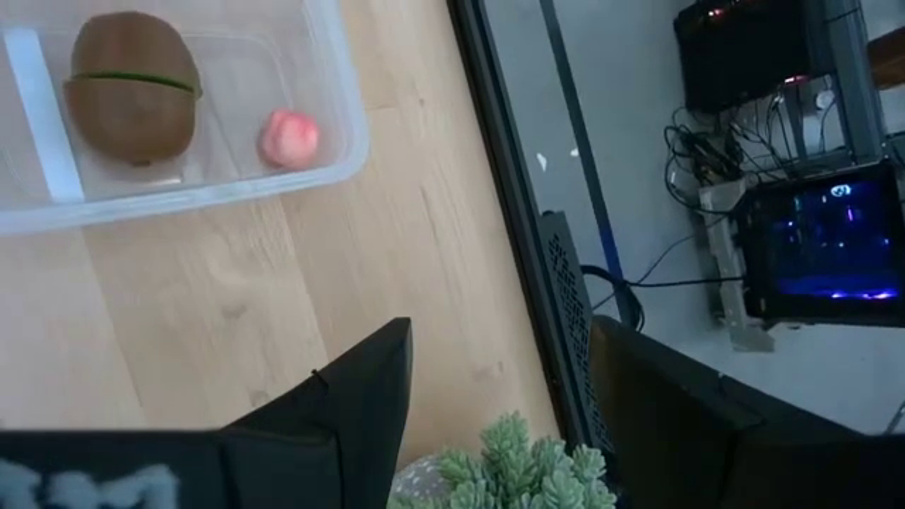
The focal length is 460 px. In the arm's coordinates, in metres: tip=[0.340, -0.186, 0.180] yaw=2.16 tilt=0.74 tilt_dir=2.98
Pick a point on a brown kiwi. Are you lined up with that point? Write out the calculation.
Brown kiwi: pixel (135, 102)
Going straight down, the gripper lands at: (304, 331)
Offset right in the image: about -0.089 m
Offset up in the image: about 0.096 m
Image right, in the arm's axes = (cos(yaw), sin(yaw)) = (cos(2.16), sin(2.16)) = (-0.556, 0.831)
Image up, in the arm's axes = (-sin(yaw), cos(yaw)) = (-0.831, -0.556)
Move = offset right * image right + offset up * image up = -0.089 * (-0.556, 0.831) + 0.096 * (-0.831, -0.556) = (-0.030, -0.127) m
Goal = tip + move = (0.340, -0.186) + (-0.030, -0.127) = (0.310, -0.313) m
Length of the move = sqrt((-0.030)^2 + (-0.127)^2) = 0.130 m
Lined up (within 0.02 m)? 0.130 >= 0.02, so no
